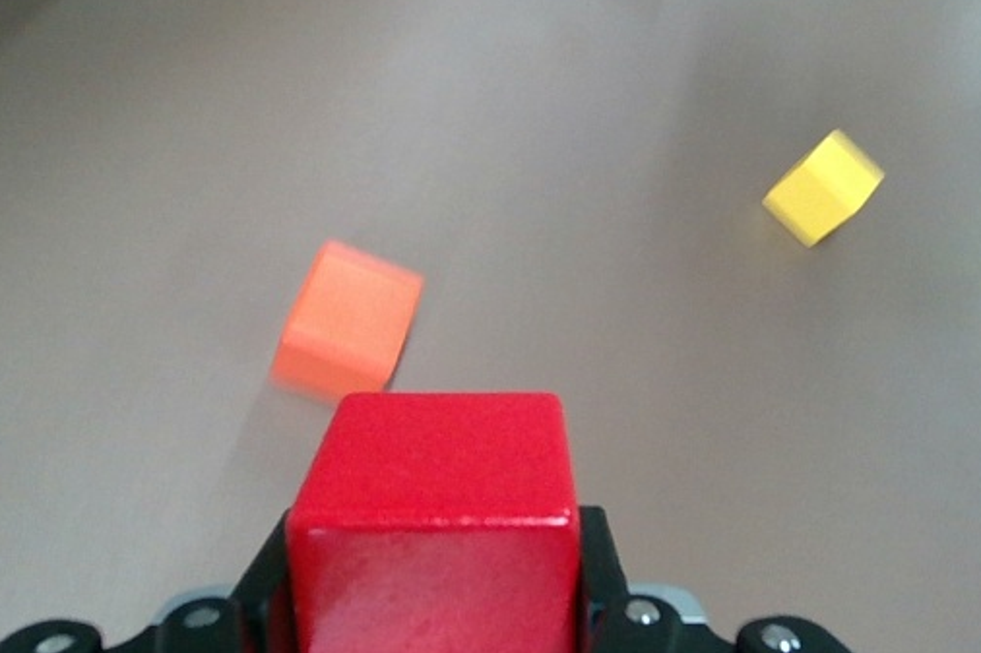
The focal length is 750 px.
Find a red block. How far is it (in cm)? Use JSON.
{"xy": [433, 516], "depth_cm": 12.3}
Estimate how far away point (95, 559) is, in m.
0.291
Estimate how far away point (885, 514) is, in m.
0.442
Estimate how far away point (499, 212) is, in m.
0.455
